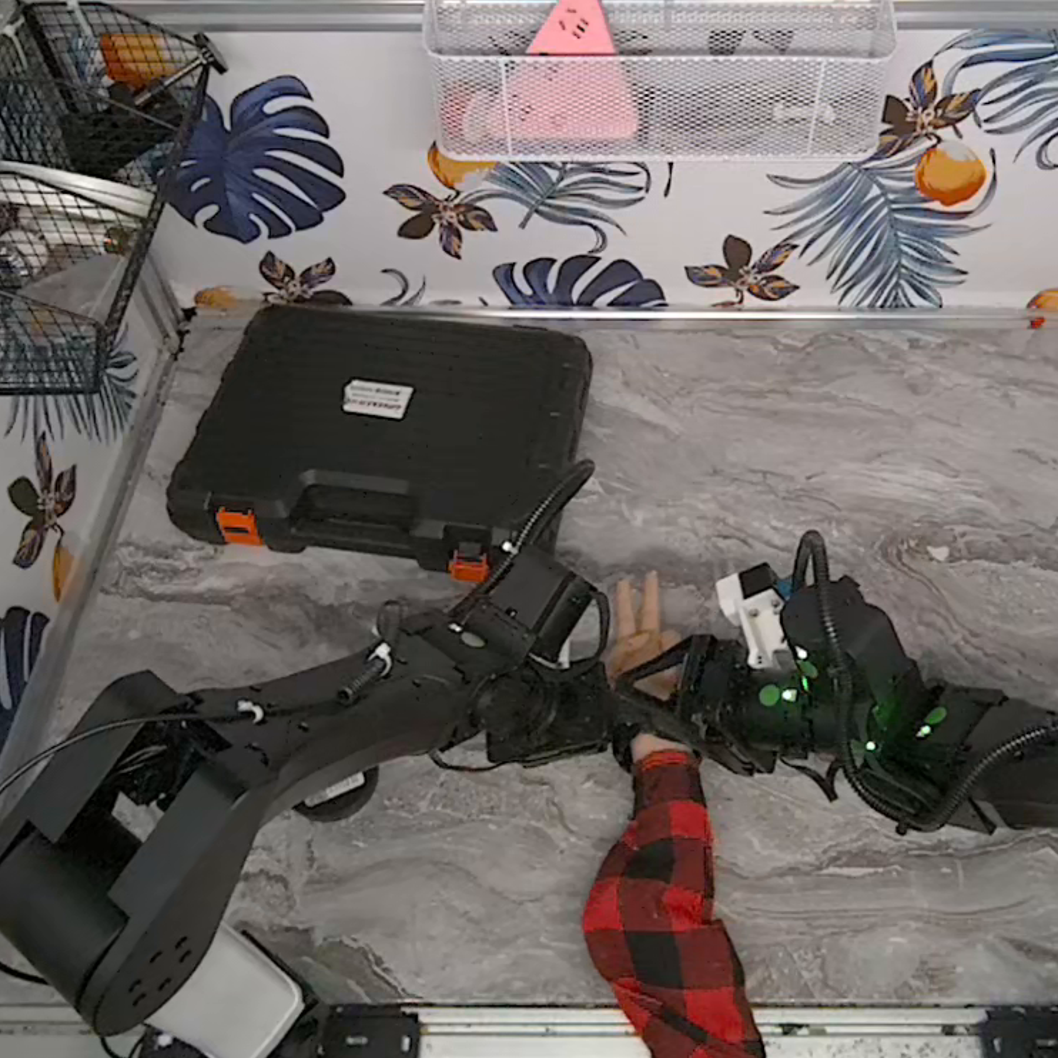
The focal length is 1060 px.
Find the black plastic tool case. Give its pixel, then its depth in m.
(419, 431), 1.067 m
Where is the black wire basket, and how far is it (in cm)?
(19, 201), 80.7 cm
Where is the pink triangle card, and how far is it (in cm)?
(571, 86), 92.8 cm
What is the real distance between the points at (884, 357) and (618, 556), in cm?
40.8
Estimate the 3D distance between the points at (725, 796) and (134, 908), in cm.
54.6
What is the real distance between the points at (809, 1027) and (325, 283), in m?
0.920
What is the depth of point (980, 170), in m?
1.123
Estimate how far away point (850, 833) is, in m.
0.872
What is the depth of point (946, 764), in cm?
63.0
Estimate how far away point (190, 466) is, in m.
1.031
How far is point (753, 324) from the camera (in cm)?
129.0
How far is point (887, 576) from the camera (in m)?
1.030
